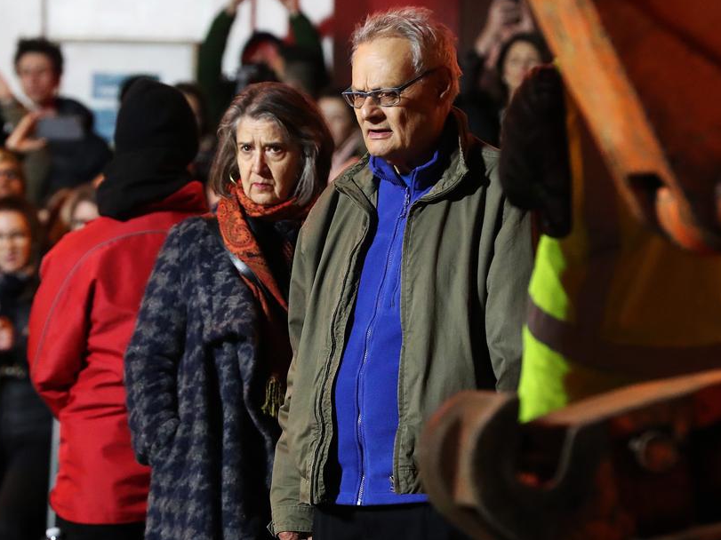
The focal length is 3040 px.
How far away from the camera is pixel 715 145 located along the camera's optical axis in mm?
3371

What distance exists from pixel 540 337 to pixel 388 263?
2.13 meters

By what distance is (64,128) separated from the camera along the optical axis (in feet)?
57.1

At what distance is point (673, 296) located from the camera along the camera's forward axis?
15.0ft

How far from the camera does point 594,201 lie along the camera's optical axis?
4468mm

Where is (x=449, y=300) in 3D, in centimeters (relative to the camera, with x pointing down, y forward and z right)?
(7, 651, 19)

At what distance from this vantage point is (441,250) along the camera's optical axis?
659cm

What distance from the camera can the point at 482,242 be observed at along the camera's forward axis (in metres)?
6.55

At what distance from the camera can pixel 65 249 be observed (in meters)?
9.14

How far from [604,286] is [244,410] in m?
3.57

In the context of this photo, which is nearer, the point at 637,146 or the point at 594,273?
the point at 637,146

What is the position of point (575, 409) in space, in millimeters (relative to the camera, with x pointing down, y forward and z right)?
(170, 3688, 261)

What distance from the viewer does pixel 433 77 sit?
7032 mm

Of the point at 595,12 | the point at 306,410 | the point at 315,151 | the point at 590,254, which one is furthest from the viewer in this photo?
the point at 315,151

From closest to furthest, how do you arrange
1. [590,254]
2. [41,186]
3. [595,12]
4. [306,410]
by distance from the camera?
1. [595,12]
2. [590,254]
3. [306,410]
4. [41,186]

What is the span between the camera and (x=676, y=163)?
11.0ft

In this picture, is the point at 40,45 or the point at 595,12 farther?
the point at 40,45

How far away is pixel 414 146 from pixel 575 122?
2.53 meters

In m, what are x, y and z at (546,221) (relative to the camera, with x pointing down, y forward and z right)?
(-0.07, 4.46, 0.27)

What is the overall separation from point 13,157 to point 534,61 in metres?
3.82

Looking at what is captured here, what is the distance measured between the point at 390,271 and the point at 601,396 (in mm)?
2878

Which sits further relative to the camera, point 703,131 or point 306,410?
point 306,410
